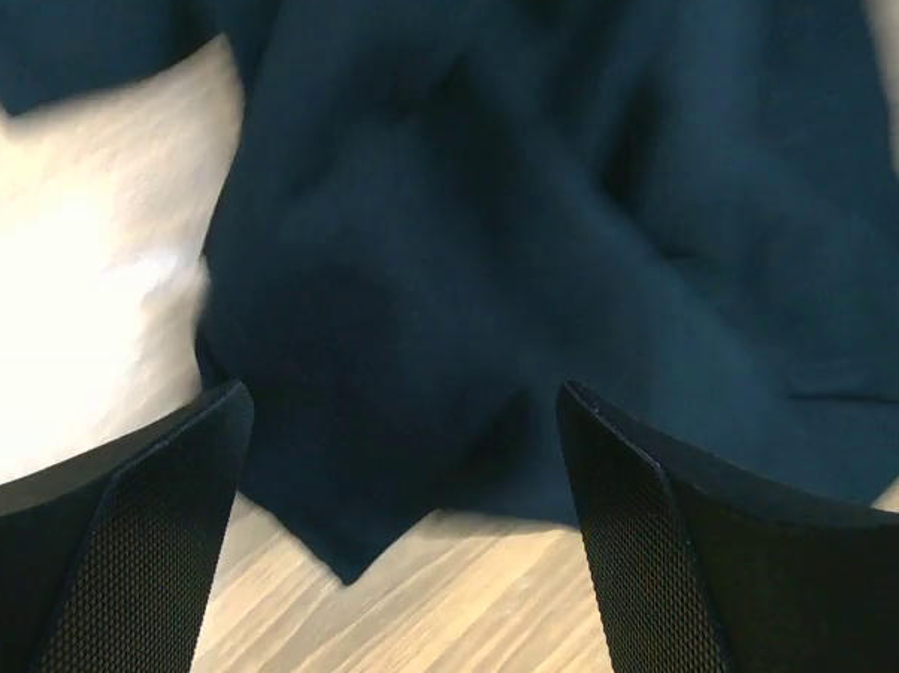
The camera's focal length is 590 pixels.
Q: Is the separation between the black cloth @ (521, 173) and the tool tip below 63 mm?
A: no
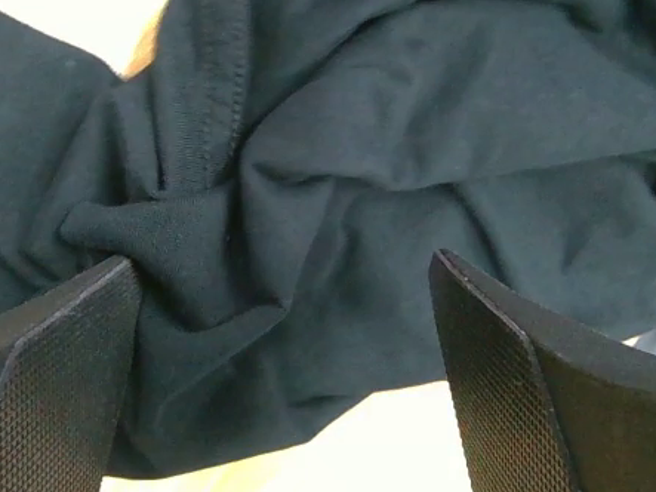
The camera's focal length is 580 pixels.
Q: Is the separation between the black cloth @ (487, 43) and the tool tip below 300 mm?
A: yes
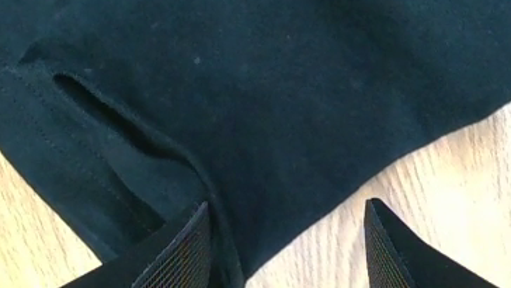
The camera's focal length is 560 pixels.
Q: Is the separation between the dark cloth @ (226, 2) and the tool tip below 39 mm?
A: no
